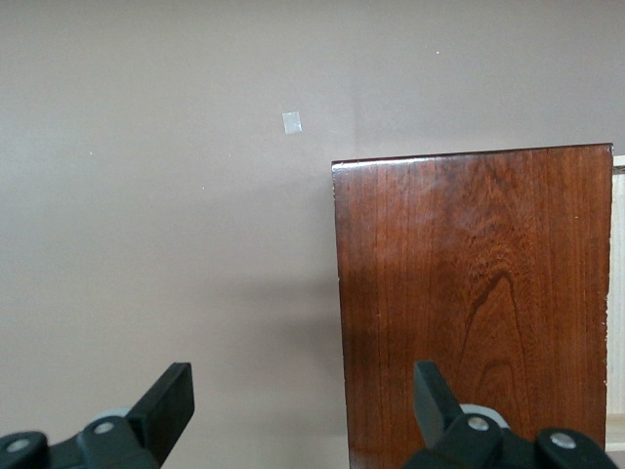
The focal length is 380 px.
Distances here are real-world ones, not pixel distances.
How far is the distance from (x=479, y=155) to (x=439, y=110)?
0.228 metres

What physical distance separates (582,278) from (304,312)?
1.196ft

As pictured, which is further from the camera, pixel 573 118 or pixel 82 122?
pixel 82 122

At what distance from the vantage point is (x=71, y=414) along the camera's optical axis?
63.0 centimetres

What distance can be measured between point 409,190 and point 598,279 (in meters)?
0.198

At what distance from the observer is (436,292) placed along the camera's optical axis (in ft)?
1.192

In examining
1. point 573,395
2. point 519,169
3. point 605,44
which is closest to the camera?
point 519,169

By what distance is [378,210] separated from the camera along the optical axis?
0.358 metres

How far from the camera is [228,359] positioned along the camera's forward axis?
1.981 ft

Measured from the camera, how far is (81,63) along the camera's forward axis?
0.558m

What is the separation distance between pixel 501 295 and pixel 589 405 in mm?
144

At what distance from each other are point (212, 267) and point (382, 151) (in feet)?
1.021

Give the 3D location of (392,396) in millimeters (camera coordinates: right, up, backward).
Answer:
(77, -159, -380)

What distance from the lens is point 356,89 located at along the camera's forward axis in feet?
1.787

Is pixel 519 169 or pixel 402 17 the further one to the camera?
pixel 402 17

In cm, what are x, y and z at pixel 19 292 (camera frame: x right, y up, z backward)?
(-48.1, -8.7, -60.9)

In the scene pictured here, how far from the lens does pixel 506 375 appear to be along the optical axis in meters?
0.370

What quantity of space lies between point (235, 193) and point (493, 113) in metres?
0.393

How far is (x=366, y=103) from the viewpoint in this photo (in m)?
0.546

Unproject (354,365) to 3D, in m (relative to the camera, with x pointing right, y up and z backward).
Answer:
(0.040, -0.128, -0.379)

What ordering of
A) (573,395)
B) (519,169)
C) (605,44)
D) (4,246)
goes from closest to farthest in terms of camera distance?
(519,169) → (573,395) → (605,44) → (4,246)

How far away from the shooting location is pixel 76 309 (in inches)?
23.92

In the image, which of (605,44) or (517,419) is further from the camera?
(605,44)
